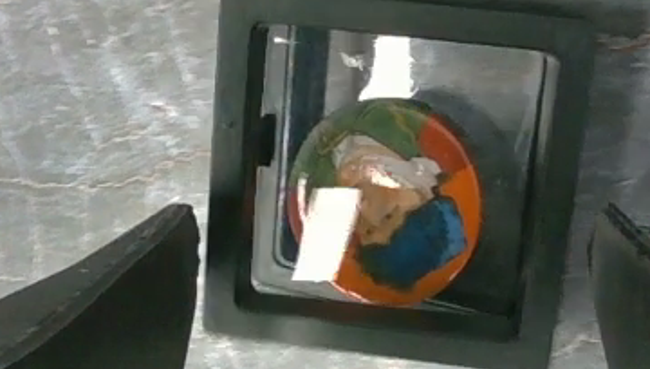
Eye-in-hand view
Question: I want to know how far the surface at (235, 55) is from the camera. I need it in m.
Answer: 0.156 m.

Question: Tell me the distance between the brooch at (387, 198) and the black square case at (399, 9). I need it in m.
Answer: 0.037 m.

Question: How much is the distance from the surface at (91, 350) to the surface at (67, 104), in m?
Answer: 0.130 m.

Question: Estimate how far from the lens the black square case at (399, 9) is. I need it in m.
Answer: 0.147 m.

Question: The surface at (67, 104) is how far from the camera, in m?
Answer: 0.218 m.

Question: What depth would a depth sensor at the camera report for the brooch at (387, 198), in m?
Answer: 0.140 m.

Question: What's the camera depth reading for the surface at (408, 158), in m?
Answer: 0.140 m.

